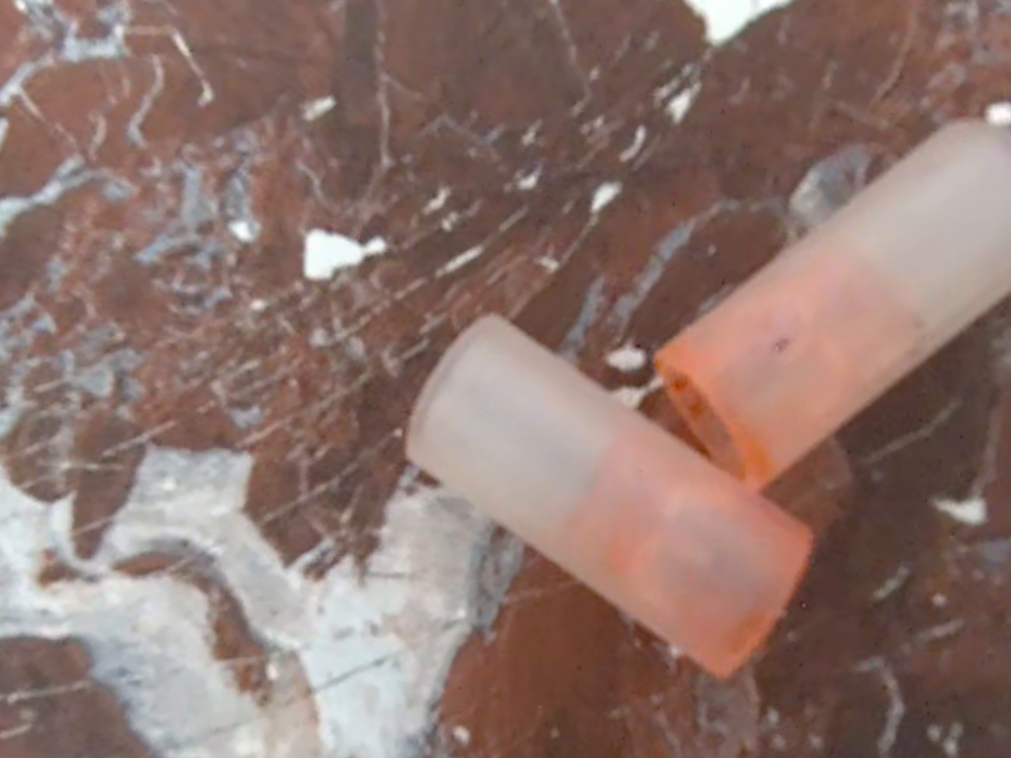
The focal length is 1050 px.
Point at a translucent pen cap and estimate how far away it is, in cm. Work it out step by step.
Position in the image: (944, 231)
Opposite edges: (817, 228), (921, 362)
Apparent size = sqrt((921 - 817)^2 + (362 - 228)^2) = 170 px
Real size: about 1.5 cm
Distance from the camera = focal length * real size / apparent size = 1050 * 1.5 / 170 = 9.3 cm
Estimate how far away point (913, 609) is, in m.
0.10
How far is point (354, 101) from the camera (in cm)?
11.2
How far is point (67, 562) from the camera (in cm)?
10.8
